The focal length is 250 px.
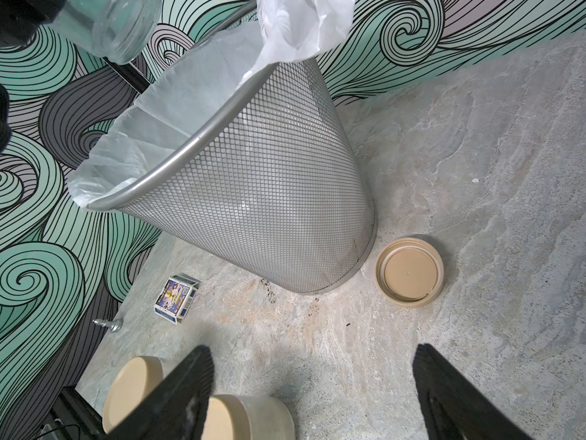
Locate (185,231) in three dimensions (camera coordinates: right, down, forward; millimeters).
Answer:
(-95, 10, 228)

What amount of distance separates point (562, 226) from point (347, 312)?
0.870ft

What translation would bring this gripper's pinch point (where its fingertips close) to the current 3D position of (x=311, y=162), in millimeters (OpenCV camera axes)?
(10, -97, 122)

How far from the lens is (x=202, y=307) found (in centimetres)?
49.8

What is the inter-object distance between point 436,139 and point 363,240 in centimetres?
21.6

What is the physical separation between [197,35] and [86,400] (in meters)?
0.808

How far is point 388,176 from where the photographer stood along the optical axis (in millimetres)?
413

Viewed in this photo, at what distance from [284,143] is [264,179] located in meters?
0.031

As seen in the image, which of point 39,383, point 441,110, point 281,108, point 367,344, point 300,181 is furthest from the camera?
point 39,383

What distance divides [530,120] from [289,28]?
0.388 metres

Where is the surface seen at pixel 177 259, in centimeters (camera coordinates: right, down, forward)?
(-28.2, 9.0, 63.0)

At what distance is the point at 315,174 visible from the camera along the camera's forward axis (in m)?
0.226

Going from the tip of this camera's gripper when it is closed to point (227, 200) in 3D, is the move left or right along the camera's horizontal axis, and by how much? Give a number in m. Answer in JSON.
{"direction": "left", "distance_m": 0.057}

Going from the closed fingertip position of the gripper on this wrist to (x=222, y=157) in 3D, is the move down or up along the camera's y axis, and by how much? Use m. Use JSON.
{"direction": "up", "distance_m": 0.090}

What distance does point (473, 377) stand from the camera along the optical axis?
24.0cm

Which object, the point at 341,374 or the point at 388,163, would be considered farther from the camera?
the point at 388,163

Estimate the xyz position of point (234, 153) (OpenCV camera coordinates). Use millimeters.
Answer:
(-39, -43, 172)

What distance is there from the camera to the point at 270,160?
0.190 meters

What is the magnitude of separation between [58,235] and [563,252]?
954 mm

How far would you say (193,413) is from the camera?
89 millimetres

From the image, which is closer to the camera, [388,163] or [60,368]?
[388,163]

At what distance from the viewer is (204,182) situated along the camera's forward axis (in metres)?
0.178

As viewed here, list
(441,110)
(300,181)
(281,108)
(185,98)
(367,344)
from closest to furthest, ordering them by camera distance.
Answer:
(281,108) < (300,181) < (367,344) < (185,98) < (441,110)

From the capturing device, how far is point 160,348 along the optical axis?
50.9cm

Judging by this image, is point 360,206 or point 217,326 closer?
point 360,206

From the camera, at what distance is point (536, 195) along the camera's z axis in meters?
0.283

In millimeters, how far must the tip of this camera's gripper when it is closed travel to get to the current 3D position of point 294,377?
284
